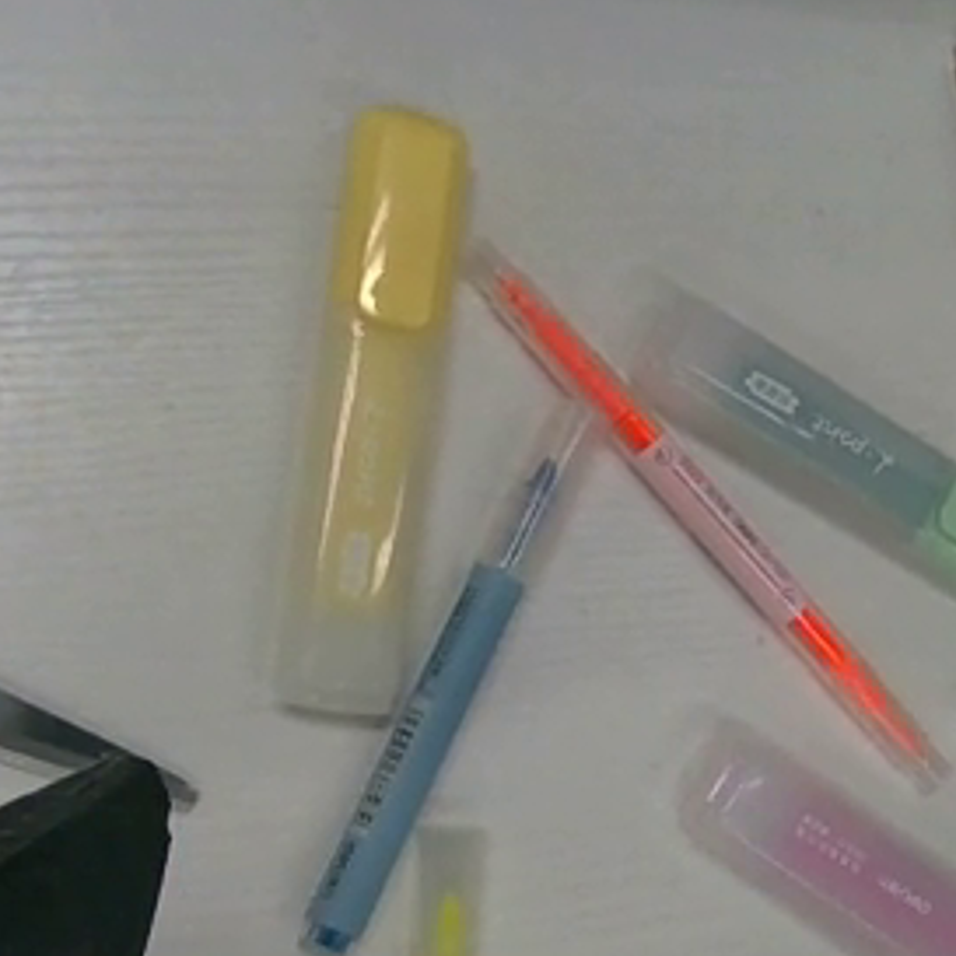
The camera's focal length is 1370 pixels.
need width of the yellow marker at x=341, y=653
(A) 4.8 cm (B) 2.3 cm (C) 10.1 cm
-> (B)
